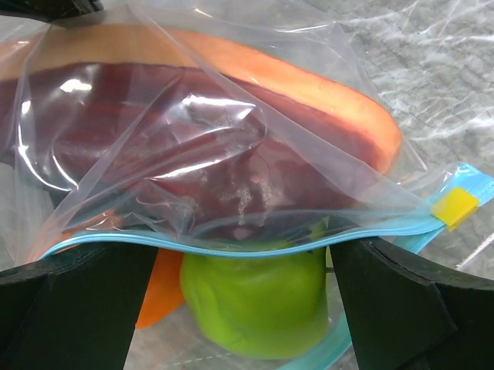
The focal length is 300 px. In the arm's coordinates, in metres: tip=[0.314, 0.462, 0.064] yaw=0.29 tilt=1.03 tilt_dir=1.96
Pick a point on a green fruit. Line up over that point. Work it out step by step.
Green fruit: at (261, 308)
Where the gripper would land: (242, 220)
Gap right in the picture ≈ 0.012 m
Gap up in the picture ≈ -0.036 m
Picture right, in the arm's axes = (cos(yaw), sin(yaw)) = (cos(0.29), sin(0.29)) = (0.958, 0.286)
Picture up, in the arm's axes = (-sin(yaw), cos(yaw)) = (-0.286, 0.958)
Move = gap right · picture right + gap up · picture up = 0.012 · (0.958, 0.286) + (-0.036) · (-0.286, 0.958) = (0.022, -0.031) m
Target = tip + move = (0.314, 0.462) + (0.022, -0.031) = (0.336, 0.431) m
Distance to move = √(0.022² + (-0.031)²) = 0.038 m
Already lined up (within 0.02 m)? 0.038 ≥ 0.02, so no
